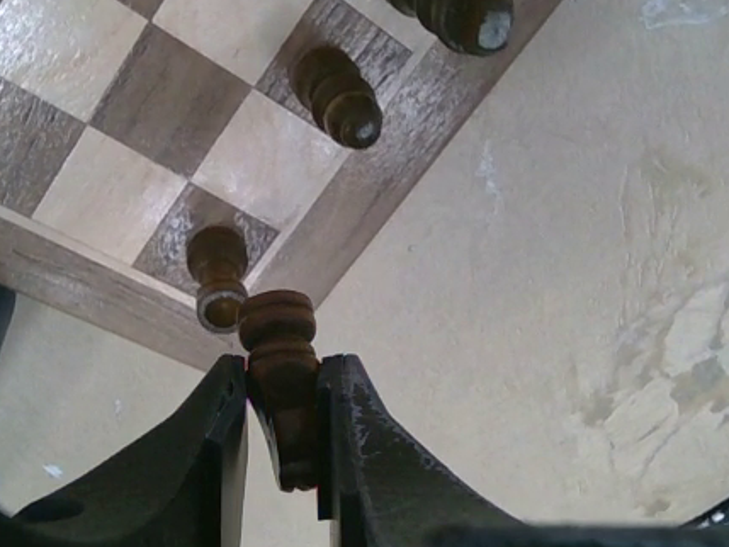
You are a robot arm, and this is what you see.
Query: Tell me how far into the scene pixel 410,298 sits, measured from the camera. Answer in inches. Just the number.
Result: 10
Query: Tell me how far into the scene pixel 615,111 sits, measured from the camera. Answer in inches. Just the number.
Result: 10
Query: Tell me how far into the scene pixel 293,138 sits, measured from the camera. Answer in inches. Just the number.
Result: 8
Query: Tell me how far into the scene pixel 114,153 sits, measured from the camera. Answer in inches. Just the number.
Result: 7
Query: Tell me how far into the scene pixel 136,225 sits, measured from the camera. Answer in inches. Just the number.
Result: 8
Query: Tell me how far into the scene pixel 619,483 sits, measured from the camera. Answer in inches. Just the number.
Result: 13
